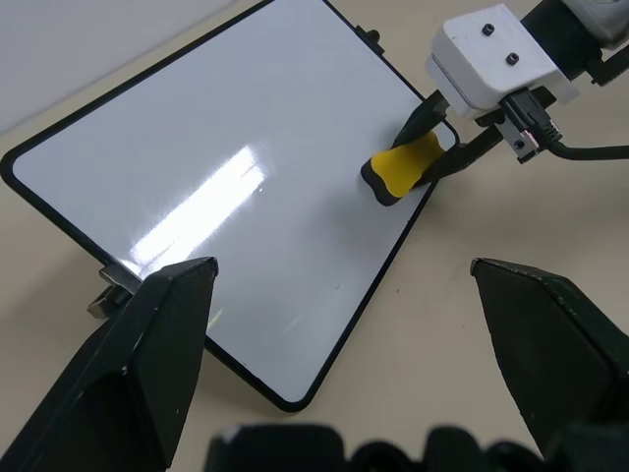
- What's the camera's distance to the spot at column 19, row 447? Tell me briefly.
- Looks like 5.0 cm.
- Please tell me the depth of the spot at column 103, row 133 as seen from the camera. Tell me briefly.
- Approximately 20.1 cm.
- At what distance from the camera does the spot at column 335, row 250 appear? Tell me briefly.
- Roughly 24.6 cm.
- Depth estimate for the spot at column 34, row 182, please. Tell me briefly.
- About 17.8 cm from the camera.
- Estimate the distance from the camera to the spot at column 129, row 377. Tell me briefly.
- 5.8 cm, roughly.
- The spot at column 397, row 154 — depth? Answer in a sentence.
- The camera is 28.1 cm from the spot at column 397, row 154.
